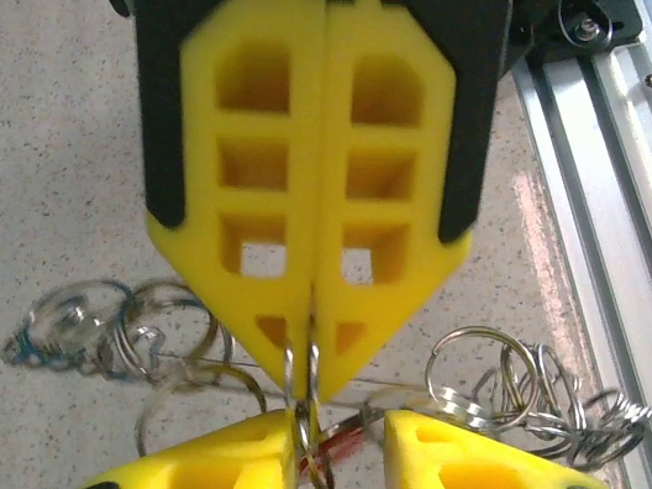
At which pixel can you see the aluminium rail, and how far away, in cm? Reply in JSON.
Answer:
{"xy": [631, 211], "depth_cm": 26.8}

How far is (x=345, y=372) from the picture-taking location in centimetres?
7.9

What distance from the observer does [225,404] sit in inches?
10.68

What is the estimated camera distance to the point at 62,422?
283mm

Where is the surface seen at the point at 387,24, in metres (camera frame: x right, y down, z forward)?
(0.008, -0.030, 0.066)

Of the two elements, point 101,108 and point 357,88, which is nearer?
point 357,88

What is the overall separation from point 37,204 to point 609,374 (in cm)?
37.0

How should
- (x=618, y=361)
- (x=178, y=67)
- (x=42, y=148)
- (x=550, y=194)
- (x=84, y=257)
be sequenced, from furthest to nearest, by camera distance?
(x=42, y=148) > (x=84, y=257) > (x=550, y=194) > (x=618, y=361) > (x=178, y=67)

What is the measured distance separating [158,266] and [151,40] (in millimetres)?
256

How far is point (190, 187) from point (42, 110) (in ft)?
1.164

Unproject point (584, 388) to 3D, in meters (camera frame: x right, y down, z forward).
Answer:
(0.135, 0.075, 0.245)

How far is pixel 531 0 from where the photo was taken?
0.101 metres

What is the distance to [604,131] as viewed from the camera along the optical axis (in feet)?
0.935

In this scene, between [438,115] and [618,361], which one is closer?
[438,115]

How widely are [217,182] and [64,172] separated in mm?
317

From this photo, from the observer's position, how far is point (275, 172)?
76 mm

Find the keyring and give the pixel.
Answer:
(305, 371)

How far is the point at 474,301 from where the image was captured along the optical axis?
26.7cm

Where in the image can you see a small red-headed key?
(335, 437)

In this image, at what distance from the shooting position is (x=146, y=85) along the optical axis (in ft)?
0.218
